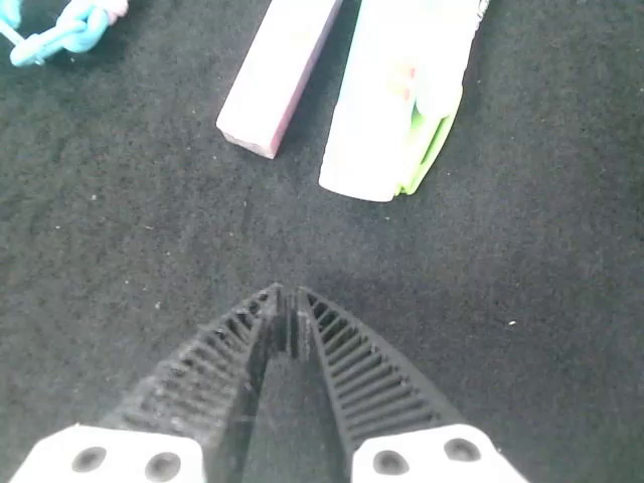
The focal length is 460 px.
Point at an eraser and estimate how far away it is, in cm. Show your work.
Location: (282, 70)
Endpoints: (247, 54), (307, 80)
Size in pixels = sqrt((307 - 247)^2 + (80 - 54)^2) = 65 px
Actual size ≈ 2.0 cm
Distance = focal length * actual size / size in pixels = 460 * 2.0 / 65 = 14.2 cm
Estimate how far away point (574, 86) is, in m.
0.145
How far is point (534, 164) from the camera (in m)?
0.144
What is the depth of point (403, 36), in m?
0.129
